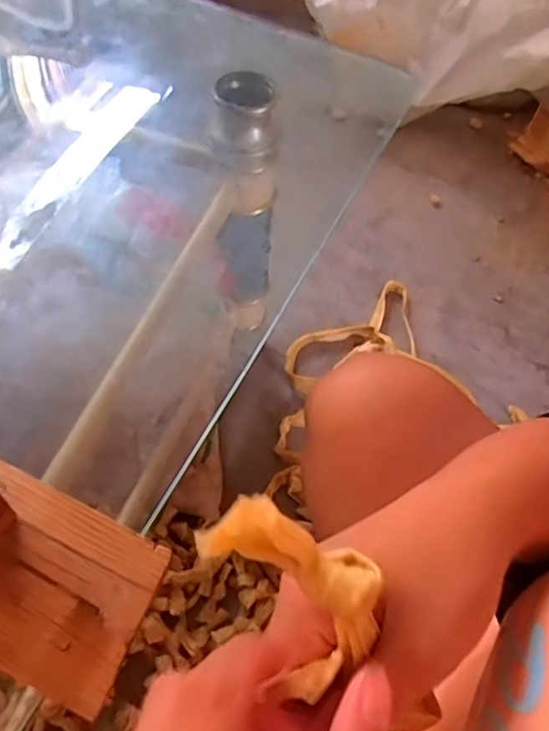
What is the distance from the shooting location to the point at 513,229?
46.44 inches

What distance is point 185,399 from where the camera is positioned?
2.621 ft

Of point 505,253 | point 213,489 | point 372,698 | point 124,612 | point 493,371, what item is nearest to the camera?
point 372,698

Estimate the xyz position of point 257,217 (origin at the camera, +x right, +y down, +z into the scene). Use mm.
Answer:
(-21, -181, 739)

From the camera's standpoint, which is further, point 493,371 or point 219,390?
point 493,371

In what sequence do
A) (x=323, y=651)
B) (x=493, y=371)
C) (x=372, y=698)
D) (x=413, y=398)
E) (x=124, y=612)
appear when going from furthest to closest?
(x=493, y=371) → (x=413, y=398) → (x=124, y=612) → (x=323, y=651) → (x=372, y=698)

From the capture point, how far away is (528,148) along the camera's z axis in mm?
1243

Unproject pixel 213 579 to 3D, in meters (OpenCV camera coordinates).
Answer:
(-0.078, 0.272, 0.757)

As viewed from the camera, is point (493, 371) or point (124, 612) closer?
point (124, 612)

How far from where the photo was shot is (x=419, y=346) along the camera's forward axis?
1.002 metres

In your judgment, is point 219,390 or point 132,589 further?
point 219,390

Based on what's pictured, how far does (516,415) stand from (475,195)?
51.0 cm

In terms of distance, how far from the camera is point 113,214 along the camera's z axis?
50.8 centimetres

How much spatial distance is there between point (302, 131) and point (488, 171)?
17.72 inches

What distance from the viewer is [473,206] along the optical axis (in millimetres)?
1205

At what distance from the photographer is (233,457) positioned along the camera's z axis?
2.891 ft

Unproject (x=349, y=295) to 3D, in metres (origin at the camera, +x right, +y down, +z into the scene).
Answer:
(0.132, -0.123, 1.061)

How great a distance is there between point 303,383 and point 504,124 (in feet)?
2.630

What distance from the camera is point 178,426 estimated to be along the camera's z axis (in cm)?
80.2

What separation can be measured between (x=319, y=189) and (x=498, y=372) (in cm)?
47.1

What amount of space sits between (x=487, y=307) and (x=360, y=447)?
760mm

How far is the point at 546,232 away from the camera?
1.177 m

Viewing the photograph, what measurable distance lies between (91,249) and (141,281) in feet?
0.153
